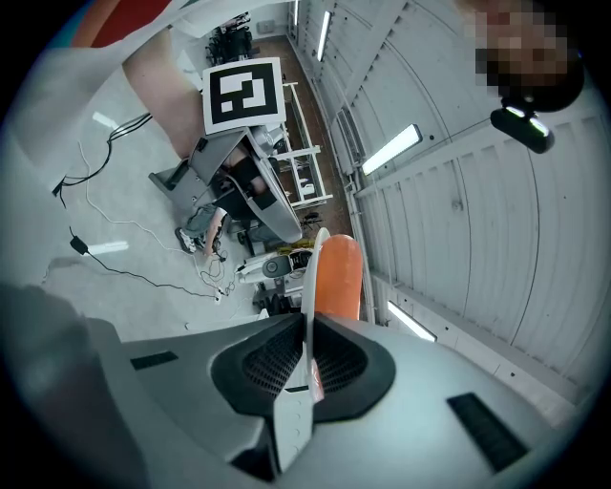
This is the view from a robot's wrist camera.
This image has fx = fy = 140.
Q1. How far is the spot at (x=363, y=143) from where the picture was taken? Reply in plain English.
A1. About 2.24 metres from the camera.

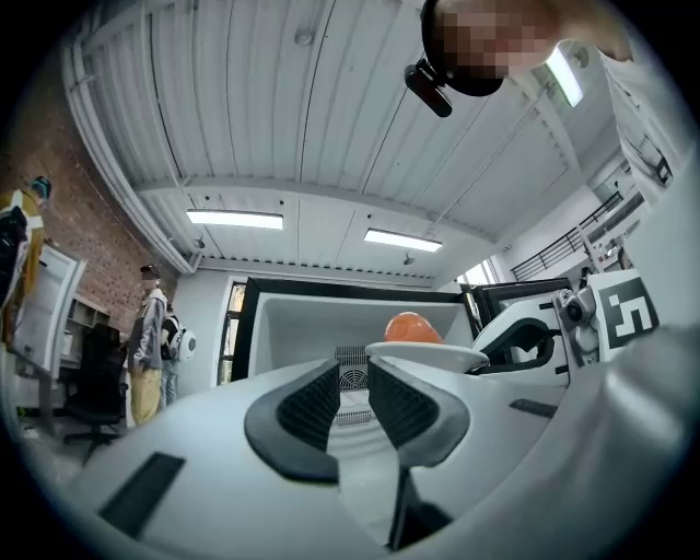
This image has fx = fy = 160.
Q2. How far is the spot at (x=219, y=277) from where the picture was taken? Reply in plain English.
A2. About 2.80 metres from the camera.

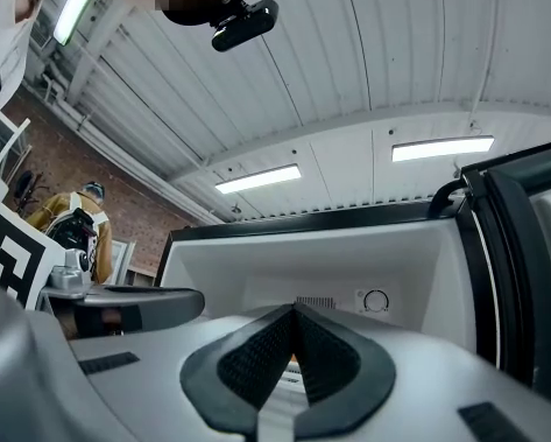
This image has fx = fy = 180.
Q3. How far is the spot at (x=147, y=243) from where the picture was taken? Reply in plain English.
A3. About 2.46 metres from the camera.

